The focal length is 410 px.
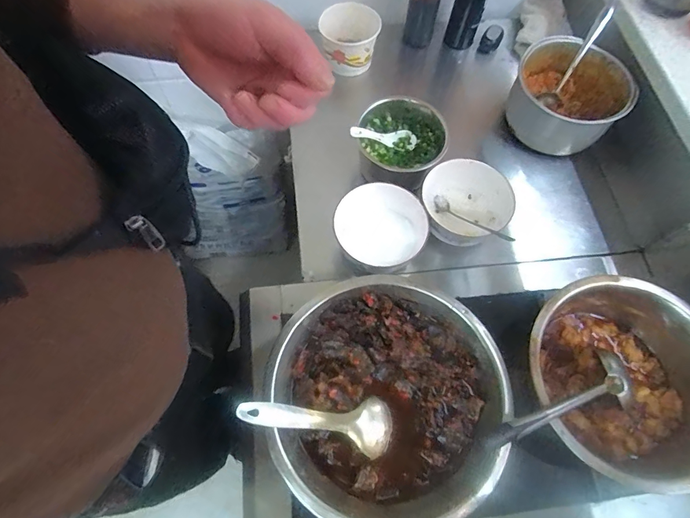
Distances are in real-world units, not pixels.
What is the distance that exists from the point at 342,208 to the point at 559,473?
0.506m

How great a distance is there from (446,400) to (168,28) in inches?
19.68

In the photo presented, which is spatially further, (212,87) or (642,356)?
(642,356)

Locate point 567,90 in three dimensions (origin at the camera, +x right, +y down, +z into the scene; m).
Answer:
(0.438, -0.331, 0.815)

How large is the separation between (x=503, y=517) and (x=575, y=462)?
0.419 feet

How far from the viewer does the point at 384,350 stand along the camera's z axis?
549mm

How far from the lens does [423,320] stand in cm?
57.9

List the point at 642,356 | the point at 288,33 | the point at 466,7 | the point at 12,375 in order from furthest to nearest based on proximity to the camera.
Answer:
the point at 466,7 > the point at 642,356 > the point at 288,33 > the point at 12,375

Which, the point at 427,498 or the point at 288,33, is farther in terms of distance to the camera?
the point at 427,498

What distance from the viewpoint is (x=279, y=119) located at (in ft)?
1.074

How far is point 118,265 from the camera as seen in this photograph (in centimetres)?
32.1

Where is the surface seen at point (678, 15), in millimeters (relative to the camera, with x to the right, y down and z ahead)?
(572, -417, 710)

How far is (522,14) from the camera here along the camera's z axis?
35.80 inches

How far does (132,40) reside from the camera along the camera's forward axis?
328mm

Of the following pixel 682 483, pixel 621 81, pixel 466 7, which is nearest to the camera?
pixel 682 483

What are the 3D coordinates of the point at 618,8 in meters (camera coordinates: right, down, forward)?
(0.486, -0.445, 0.736)

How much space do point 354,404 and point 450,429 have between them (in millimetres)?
127

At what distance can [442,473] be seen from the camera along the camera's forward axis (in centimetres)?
51.1

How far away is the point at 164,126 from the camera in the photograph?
34.4cm

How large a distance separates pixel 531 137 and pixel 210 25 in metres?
0.660

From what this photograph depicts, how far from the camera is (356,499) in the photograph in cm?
49.7

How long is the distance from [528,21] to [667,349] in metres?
0.726

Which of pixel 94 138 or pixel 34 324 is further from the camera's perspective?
pixel 94 138
